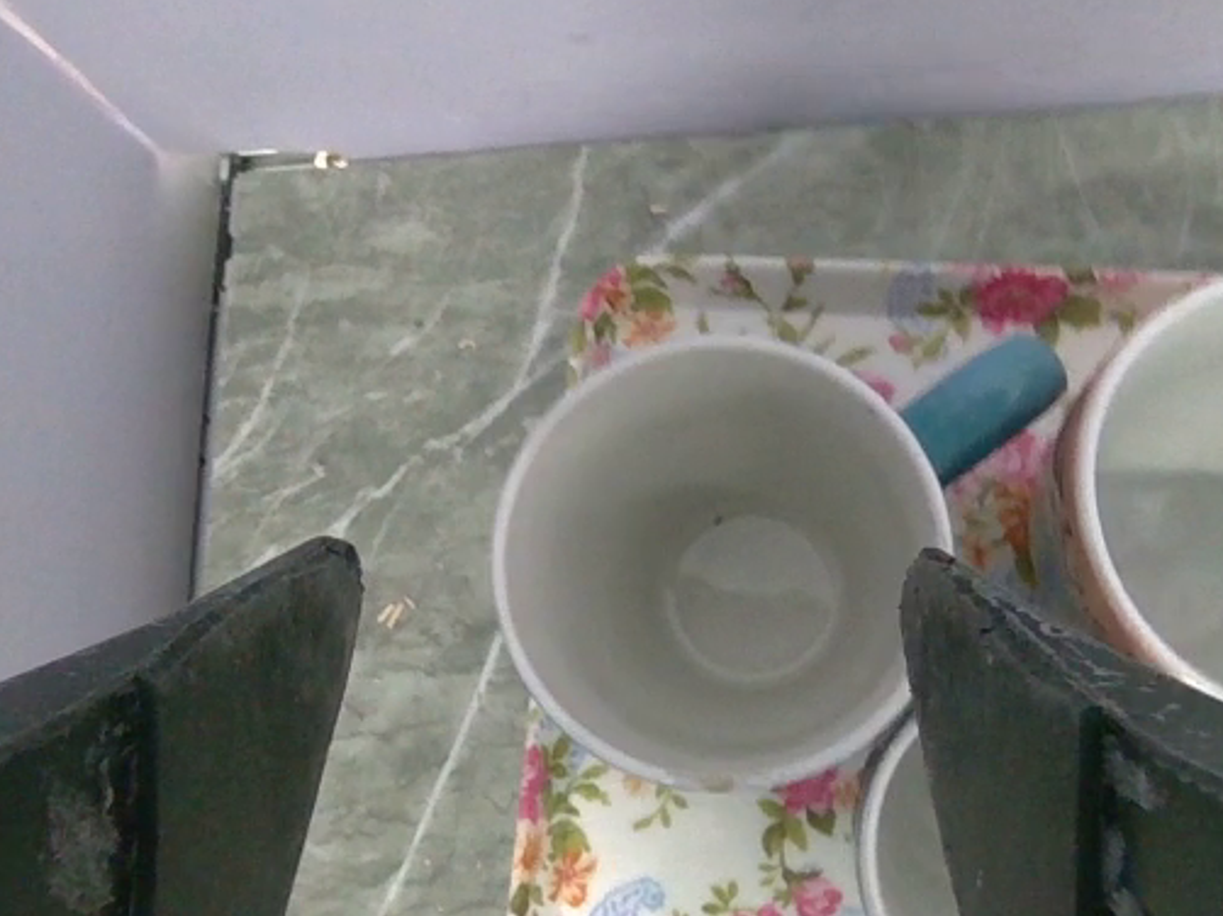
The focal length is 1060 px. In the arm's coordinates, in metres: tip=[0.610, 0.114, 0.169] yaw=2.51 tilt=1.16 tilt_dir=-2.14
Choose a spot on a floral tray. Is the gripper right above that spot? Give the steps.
Floral tray: pixel (680, 909)
Spot straight below the gripper: (717, 637)
Offset right in the picture ≈ -0.010 m
Offset up in the picture ≈ -0.071 m
Picture right, in the arm's axes = (cos(yaw), sin(yaw)) = (cos(2.51), sin(2.51)) = (-0.807, 0.590)
Picture up, in the arm's axes = (-sin(yaw), cos(yaw)) = (-0.590, -0.807)
Move = offset right * picture right + offset up * picture up = -0.010 * (-0.807, 0.590) + (-0.071) * (-0.590, -0.807) = (0.050, 0.051) m
Goal = tip + move = (0.610, 0.114) + (0.050, 0.051) = (0.660, 0.165) m
Distance to move = sqrt(0.050^2 + 0.051^2) = 0.071 m
Lined up (within 0.02 m)? 0.071 >= 0.02, so no
